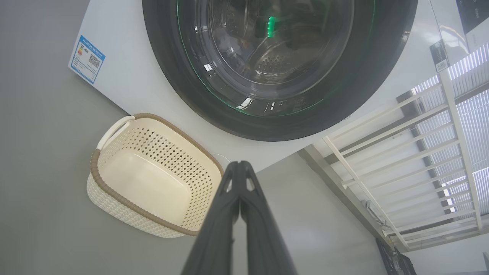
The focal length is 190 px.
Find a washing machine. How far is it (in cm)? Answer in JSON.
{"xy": [258, 71], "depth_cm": 43.3}
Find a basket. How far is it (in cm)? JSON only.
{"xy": [155, 177], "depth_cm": 51.3}
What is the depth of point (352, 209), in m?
1.652
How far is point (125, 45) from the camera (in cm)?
40.1
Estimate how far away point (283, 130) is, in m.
0.432
